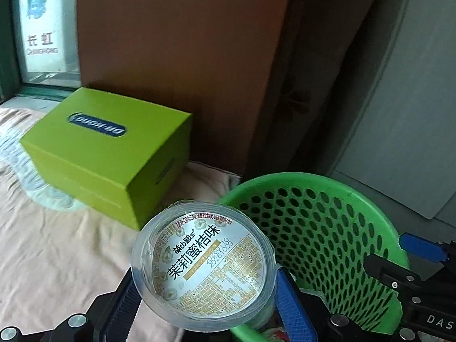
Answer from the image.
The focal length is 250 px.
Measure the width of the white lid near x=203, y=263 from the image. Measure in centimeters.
7.0 centimeters
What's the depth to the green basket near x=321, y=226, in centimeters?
38.5 centimeters
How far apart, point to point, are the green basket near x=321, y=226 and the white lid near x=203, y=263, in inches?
13.0 inches
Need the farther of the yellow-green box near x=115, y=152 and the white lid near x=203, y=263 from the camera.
the yellow-green box
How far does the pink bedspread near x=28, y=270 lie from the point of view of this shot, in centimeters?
24.4 centimeters
